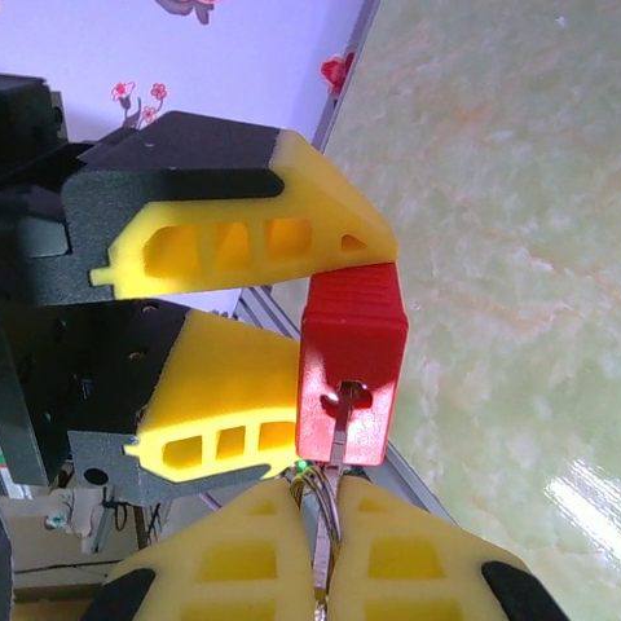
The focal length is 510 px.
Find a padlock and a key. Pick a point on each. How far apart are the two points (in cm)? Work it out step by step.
Padlock: pixel (351, 356), depth ≈ 9.7 cm
Key: pixel (337, 434), depth ≈ 9.9 cm
Difference in the image plane ≈ 1.6 cm
Depth difference = 9.9 − 9.7 = 0.2 cm
Total distance = √(difference in the image plane² + depth difference²) = √(1.6² + 0.2²) = 1.6 cm
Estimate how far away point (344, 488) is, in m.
0.087
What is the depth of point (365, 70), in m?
0.612
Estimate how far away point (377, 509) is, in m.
0.079
